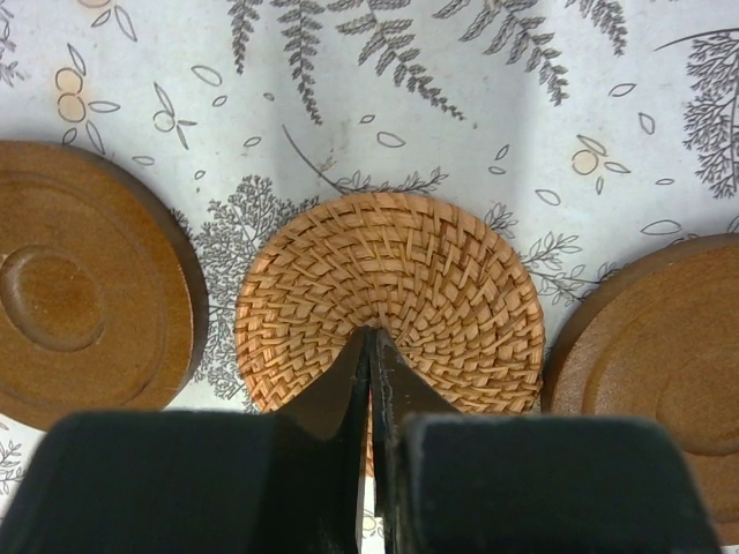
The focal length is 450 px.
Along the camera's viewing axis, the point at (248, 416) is 3.4 centimetres out.
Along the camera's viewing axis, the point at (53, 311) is 16.2 centimetres out.
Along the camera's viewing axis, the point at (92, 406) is 16.8 centimetres out.
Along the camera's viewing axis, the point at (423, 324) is 14.7 centimetres out.
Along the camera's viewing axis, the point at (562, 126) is 13.2 centimetres out.
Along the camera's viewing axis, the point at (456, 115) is 13.4 centimetres out.
